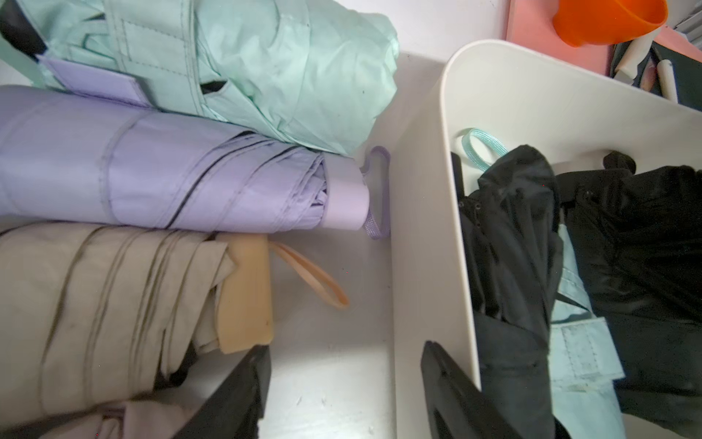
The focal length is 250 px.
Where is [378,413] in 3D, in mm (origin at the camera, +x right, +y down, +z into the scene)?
(19, 109, 143)

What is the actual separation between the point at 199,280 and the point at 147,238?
0.083 feet

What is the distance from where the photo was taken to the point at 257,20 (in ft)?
0.334

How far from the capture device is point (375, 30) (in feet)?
0.365

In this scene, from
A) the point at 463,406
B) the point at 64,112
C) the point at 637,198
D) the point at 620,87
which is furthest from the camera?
the point at 637,198

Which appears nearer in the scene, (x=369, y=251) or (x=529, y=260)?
(x=529, y=260)

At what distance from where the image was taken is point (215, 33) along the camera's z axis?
10.1cm

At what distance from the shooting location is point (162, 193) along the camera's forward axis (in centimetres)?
9.3

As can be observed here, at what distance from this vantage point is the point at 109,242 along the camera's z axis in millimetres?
93

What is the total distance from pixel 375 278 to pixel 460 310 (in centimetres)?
7.9

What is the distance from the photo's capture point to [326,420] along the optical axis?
0.135 meters

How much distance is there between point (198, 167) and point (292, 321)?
0.300 feet

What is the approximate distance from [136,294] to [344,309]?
0.333 ft

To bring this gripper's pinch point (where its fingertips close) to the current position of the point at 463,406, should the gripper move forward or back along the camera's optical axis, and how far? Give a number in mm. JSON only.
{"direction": "back", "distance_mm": 30}

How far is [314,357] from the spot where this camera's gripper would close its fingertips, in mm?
56

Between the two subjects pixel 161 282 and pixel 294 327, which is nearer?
pixel 161 282

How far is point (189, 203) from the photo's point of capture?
9.7 centimetres

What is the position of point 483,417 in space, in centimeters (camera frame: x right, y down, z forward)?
(3.4, 4.7, 6.1)

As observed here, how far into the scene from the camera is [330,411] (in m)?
0.136

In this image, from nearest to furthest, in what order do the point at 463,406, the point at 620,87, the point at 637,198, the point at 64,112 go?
the point at 463,406, the point at 64,112, the point at 620,87, the point at 637,198

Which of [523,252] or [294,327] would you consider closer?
[523,252]

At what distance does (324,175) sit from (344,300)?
0.228ft

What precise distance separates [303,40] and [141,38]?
0.214 ft

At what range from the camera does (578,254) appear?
0.183m

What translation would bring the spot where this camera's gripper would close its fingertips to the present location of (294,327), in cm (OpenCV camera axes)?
(-3.0, 1.1, 4.6)

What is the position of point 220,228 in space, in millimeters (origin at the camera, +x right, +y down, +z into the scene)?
(-56, 6, 108)

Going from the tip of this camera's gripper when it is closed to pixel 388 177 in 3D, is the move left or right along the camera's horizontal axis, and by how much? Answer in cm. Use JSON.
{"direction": "right", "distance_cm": 3.1}
